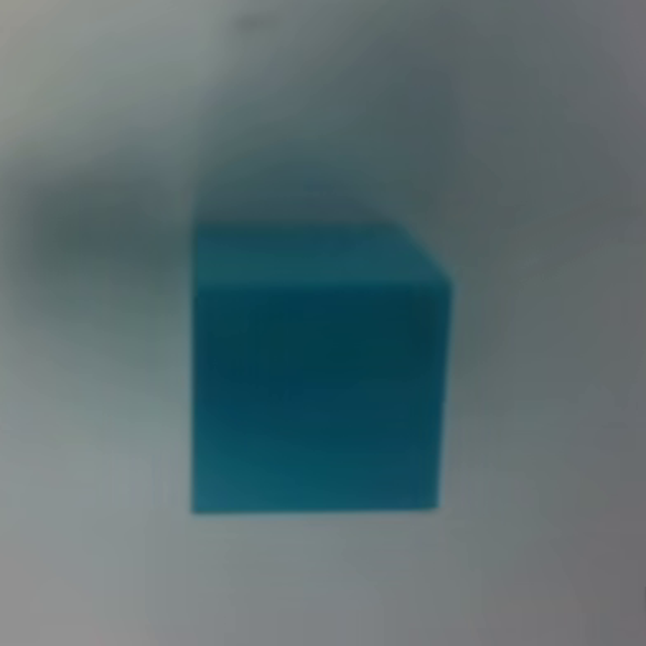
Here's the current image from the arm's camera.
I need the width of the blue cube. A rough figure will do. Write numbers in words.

four centimetres

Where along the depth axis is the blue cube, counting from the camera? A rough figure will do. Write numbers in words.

sixteen centimetres

